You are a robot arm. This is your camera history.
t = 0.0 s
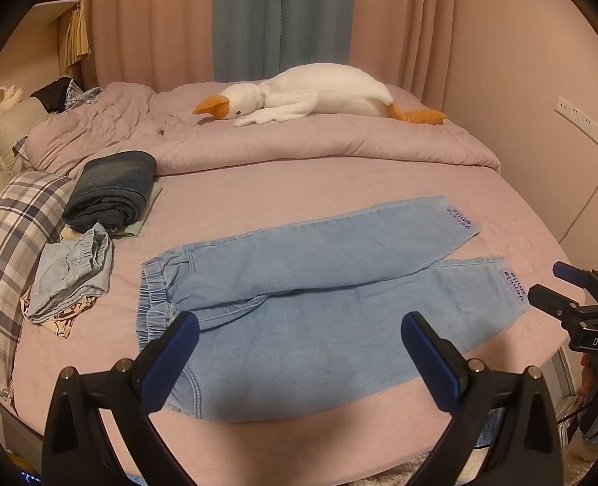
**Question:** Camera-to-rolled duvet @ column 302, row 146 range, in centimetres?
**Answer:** 58.9 cm.

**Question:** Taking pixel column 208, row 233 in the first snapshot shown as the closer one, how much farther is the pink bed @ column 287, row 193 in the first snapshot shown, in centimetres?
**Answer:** 8.5 cm.

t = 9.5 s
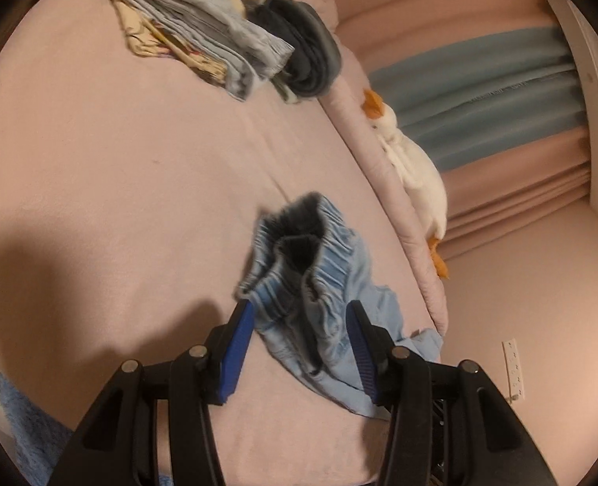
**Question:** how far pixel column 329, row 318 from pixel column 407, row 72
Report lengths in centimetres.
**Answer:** 135.6 cm.

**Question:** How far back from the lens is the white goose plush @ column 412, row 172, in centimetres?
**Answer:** 75.2 cm.

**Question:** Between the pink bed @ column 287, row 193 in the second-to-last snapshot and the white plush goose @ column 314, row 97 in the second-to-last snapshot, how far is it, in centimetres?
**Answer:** 37.8 cm.

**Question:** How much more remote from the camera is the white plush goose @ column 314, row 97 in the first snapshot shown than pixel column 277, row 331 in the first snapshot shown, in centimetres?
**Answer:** 35.2 cm.

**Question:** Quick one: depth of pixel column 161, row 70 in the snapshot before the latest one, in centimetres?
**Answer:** 87.9 cm.

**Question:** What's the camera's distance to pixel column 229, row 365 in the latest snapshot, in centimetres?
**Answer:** 7.8 cm.

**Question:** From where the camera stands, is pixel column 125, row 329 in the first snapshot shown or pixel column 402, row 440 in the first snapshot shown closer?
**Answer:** Pixel column 402, row 440 in the first snapshot shown.

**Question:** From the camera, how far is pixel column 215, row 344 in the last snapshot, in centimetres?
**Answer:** 8.4 cm.

